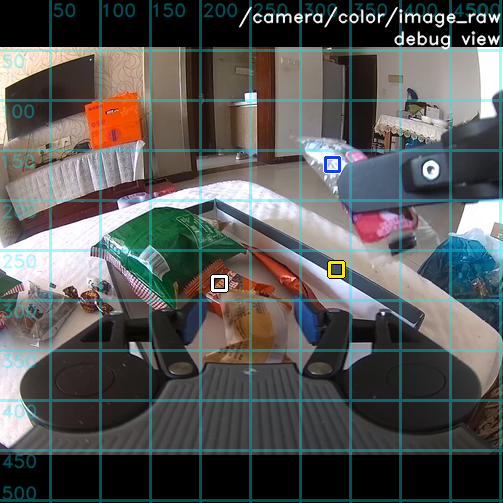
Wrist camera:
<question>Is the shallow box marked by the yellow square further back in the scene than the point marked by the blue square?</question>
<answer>Yes.</answer>
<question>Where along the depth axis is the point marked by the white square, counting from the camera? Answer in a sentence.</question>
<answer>The point marked by the white square sits about 20.6 centimetres away.</answer>
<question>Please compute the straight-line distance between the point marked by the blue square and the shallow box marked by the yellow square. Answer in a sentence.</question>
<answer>I get 13.2 centimetres.</answer>
